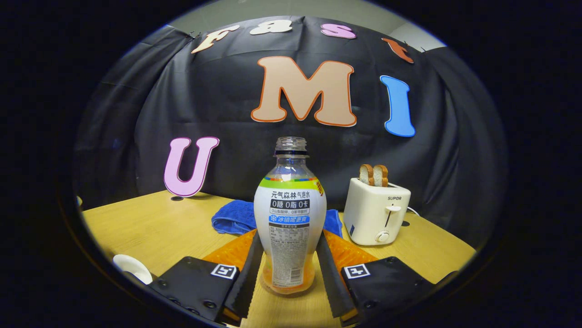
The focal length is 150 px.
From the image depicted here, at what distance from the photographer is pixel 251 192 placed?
56.2 cm

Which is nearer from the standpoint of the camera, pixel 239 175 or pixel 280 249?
pixel 280 249

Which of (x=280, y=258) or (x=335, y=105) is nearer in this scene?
(x=280, y=258)

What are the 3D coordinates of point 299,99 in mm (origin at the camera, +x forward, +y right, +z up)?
(463, 28, 275)

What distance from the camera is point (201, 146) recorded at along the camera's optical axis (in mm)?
511

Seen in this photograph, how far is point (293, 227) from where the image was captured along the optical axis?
9.4cm

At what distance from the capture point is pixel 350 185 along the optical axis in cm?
43.6

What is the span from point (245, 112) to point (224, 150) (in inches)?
7.39

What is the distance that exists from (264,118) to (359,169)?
0.403 m

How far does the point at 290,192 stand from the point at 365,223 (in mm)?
276

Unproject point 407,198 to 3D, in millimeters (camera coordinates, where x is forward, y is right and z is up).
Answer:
(244, 259, -79)

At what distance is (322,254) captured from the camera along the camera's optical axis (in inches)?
3.89

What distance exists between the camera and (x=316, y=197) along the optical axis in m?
0.104

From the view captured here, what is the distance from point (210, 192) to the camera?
577mm

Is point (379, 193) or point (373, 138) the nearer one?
point (379, 193)

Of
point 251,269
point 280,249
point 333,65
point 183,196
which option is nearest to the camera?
point 251,269

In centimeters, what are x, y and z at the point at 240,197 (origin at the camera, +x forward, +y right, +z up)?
(57.1, -21.5, -13.9)

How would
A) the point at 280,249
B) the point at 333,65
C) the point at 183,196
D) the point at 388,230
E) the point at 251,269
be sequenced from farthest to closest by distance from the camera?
the point at 183,196 → the point at 333,65 → the point at 388,230 → the point at 280,249 → the point at 251,269

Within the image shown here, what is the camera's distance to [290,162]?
0.374ft

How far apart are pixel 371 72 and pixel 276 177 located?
0.651 m

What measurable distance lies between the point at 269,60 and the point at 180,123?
0.490 m

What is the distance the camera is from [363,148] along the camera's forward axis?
474mm

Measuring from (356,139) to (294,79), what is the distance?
0.340 metres
